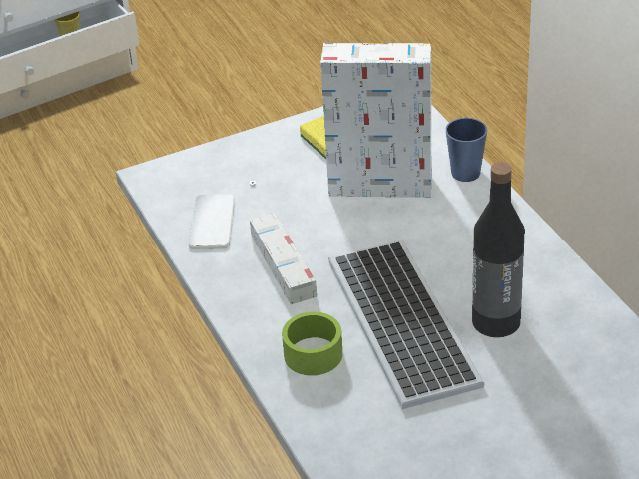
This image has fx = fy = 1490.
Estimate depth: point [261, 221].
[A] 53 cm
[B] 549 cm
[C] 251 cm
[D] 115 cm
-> [C]
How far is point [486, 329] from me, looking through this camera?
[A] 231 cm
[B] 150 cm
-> [A]
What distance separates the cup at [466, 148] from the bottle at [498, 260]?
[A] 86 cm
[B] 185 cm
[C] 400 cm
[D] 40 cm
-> [D]
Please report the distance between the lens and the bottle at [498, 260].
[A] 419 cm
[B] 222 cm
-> [B]
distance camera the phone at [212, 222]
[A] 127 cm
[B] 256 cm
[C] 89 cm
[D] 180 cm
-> [B]
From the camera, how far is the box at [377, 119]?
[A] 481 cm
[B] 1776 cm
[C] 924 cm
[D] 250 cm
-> [D]
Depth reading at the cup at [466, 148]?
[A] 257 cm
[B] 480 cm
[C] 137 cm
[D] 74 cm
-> [A]
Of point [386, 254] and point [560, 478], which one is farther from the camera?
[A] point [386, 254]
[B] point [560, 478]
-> [A]
